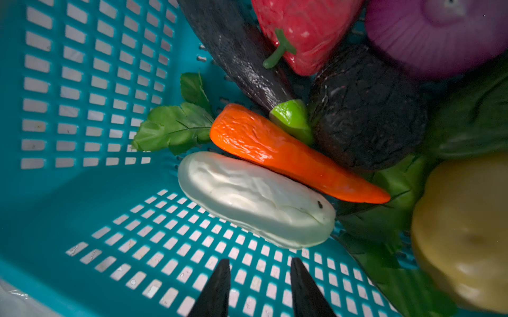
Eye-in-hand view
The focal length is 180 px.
fingertip proximity the red pepper at 307,30 or the orange carrot at 244,133: orange carrot
forward gap from the fingertips along the approach axis to the long eggplant at 239,47 (centimeters): 8.7
left/right shift for the long eggplant at 239,47 (centimeters): left: 1.2
